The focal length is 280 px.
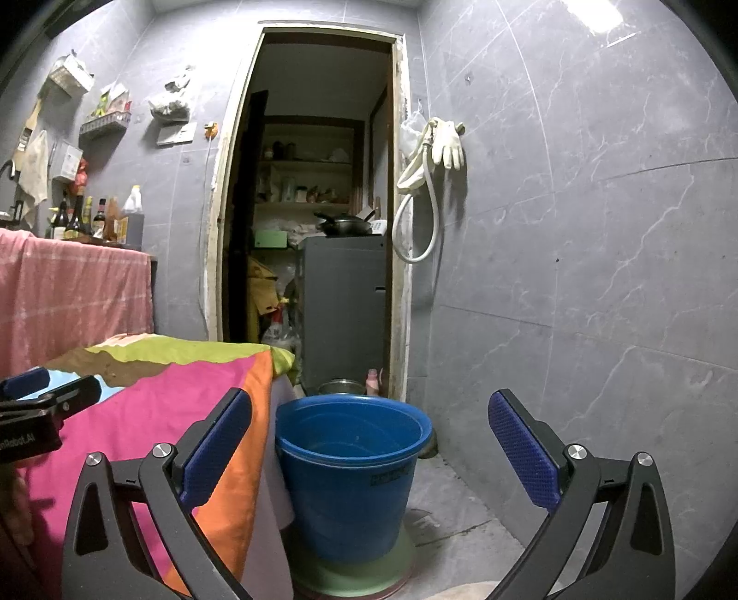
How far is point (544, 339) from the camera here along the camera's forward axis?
1.724ft

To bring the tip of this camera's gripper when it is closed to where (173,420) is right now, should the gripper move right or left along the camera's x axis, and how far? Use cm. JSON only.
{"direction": "left", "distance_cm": 21.1}

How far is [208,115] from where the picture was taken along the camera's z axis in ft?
2.62

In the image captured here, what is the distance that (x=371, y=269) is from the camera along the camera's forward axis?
140.6 cm

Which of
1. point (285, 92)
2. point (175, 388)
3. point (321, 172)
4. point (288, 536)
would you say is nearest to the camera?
point (175, 388)

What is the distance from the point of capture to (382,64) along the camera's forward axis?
133.6cm

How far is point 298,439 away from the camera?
0.49m

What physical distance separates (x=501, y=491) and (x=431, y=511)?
0.21 m

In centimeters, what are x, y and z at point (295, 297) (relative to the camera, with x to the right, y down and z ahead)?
(-42.9, -6.3, 170.2)

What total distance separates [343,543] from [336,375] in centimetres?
105.4

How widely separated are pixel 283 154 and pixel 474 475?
245.3cm

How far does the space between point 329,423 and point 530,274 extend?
550 mm

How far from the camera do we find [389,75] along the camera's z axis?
1.03 meters

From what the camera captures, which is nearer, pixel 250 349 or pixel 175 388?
pixel 175 388

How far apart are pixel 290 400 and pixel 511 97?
91.8 centimetres

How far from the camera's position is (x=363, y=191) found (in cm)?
213.5

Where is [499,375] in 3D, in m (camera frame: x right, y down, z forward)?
(0.349, 0.177, 0.672)

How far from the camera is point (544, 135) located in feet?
1.50

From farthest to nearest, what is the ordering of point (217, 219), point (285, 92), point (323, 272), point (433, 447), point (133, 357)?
point (285, 92)
point (323, 272)
point (433, 447)
point (217, 219)
point (133, 357)

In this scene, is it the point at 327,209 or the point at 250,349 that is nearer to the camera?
the point at 250,349

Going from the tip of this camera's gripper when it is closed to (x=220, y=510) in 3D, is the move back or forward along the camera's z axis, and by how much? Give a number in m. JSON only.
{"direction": "forward", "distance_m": 0.038}

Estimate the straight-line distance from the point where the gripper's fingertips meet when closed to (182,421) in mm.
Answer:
244

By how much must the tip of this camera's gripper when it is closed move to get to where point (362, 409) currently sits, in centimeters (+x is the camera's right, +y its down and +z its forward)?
(-0.8, 17.1, 42.2)

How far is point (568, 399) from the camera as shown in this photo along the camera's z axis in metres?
0.44

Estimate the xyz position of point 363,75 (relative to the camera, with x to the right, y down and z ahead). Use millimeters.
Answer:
(-19, -1603, 1483)

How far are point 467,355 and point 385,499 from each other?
1.886 ft

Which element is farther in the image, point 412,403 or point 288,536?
point 412,403
